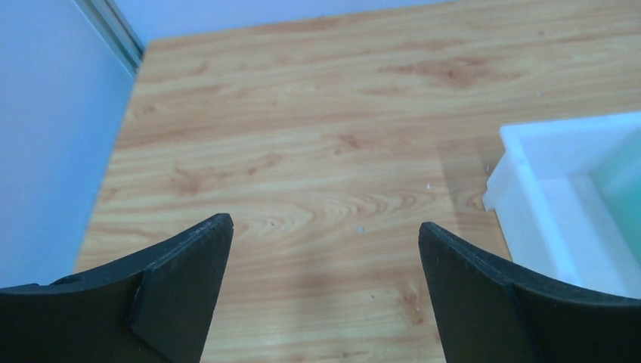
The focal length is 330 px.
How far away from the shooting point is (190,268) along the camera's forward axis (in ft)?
0.35

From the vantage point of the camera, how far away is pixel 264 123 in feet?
1.29

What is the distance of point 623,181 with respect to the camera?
277mm

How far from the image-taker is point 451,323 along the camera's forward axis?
10.9 cm

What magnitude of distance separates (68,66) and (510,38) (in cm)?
56.0

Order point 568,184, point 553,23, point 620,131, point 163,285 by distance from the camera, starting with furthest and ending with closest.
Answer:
point 553,23 → point 568,184 → point 620,131 → point 163,285

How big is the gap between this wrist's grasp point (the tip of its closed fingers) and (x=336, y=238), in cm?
16.5

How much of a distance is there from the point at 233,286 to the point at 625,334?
289 mm

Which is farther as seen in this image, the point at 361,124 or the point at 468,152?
the point at 361,124

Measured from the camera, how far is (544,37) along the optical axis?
1.378 ft

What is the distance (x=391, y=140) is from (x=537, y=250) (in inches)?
7.10

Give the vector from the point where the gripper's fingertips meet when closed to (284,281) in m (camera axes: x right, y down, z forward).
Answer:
(-0.037, 0.069, 0.146)

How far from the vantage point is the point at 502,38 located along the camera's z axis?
16.81 inches

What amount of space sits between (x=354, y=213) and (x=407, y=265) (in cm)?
7.0

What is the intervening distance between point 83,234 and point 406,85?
413 millimetres

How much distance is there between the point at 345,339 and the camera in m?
0.27

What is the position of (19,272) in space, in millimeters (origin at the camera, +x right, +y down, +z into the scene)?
(-291, 83, 306)

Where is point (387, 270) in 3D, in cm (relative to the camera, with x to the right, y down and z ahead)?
(5.5, 7.6, 29.1)

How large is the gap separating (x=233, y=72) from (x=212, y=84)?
33mm

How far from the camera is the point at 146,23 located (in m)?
0.48

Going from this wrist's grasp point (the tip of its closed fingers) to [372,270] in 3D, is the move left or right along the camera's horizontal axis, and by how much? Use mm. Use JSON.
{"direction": "right", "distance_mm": 42}

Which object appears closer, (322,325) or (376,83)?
(322,325)

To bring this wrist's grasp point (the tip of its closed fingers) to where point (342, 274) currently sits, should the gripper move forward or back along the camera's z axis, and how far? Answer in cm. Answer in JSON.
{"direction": "forward", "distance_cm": 14.3}

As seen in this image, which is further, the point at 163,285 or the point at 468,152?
the point at 468,152

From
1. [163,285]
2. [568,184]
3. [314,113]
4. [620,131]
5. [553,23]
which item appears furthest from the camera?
[553,23]

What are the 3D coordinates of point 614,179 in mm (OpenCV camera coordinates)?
(256, -5, 286)

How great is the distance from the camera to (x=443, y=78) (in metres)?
0.40
